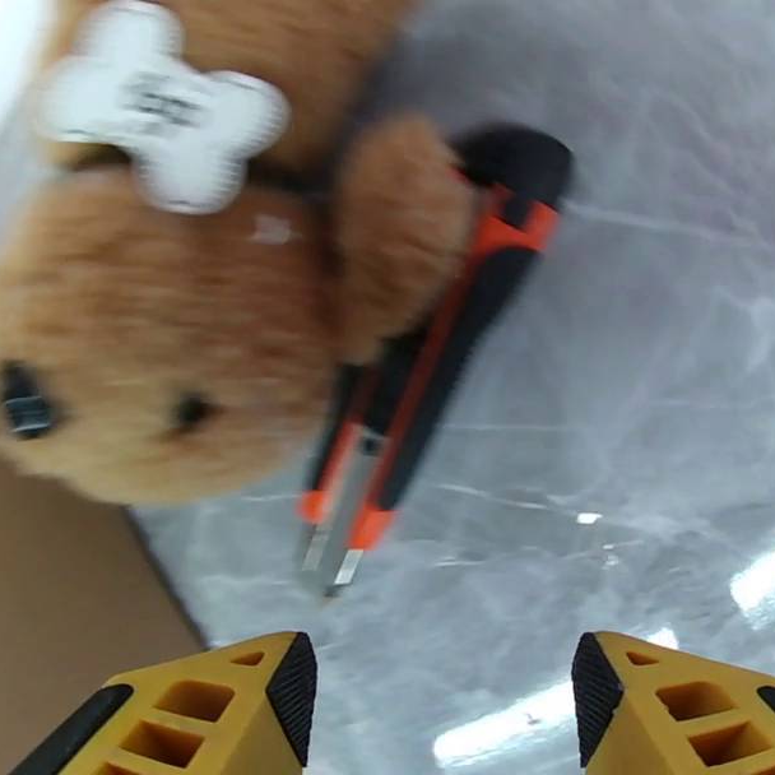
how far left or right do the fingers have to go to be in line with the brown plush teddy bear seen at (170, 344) 0.060 m to the left.
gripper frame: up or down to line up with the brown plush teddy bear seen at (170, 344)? Up.
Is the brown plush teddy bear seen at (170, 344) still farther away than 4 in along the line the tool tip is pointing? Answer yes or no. No.
